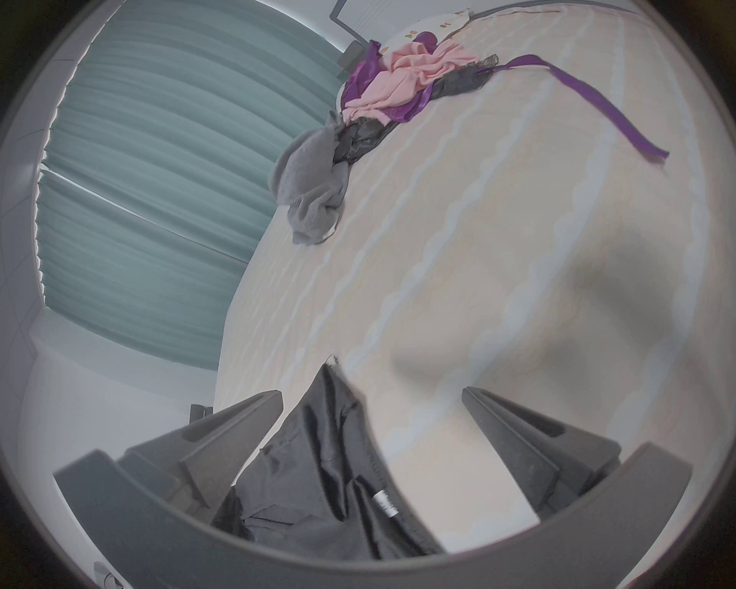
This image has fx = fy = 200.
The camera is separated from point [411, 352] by 13.1 centimetres.
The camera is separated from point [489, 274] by 10.8 centimetres.
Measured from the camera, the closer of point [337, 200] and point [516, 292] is point [516, 292].
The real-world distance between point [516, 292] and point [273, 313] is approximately 39.6 centimetres.
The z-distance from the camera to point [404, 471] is 10.1 centimetres.
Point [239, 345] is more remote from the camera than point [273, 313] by 17.9 centimetres.
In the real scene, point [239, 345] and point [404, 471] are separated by 63.0 centimetres, point to point.
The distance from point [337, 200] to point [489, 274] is 27.5 centimetres.
